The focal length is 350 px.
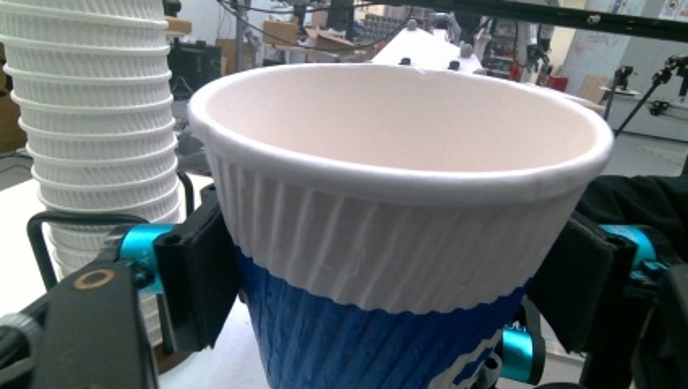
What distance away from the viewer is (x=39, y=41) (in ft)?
0.55

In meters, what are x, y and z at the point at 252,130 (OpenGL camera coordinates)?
(-0.024, 0.016, -0.091)

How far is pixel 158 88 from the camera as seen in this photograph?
0.20 m

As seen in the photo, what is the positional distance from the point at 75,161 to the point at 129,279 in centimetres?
16.6

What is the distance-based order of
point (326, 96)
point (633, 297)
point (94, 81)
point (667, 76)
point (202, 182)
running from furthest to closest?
point (667, 76)
point (202, 182)
point (94, 81)
point (326, 96)
point (633, 297)

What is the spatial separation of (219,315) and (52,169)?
0.18 metres

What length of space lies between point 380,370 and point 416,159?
2.85 inches

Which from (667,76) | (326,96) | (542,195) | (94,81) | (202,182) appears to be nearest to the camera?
(542,195)

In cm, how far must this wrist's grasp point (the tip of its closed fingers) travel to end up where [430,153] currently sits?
2.9

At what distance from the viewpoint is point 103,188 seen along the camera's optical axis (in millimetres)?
196

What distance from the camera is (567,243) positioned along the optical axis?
7.7cm

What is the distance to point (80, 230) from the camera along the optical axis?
20.5 centimetres

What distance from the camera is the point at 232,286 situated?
8.5 centimetres

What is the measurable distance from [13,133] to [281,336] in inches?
107.80

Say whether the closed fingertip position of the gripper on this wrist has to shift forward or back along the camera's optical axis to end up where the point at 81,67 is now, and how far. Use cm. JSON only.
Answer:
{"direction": "forward", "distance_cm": 6.1}

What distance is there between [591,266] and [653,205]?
310 mm

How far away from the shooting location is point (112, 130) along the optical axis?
18.9 cm

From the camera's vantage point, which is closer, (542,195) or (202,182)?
(542,195)

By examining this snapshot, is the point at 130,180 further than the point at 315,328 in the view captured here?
Yes

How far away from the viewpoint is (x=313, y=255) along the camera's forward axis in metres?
0.06

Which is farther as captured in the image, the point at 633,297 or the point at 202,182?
the point at 202,182

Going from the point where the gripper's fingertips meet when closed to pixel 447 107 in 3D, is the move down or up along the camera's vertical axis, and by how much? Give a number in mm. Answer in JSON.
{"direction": "up", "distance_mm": 34}

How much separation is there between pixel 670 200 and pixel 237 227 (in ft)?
1.24

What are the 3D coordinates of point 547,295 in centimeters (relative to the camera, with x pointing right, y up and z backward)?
(4.9, -2.4, -8.4)

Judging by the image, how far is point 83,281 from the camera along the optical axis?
0.208 feet

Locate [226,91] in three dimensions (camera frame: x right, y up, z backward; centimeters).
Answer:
(-2.8, 2.4, -8.2)

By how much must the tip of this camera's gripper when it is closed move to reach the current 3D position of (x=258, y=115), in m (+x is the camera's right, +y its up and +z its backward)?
(-0.032, 0.028, 0.021)
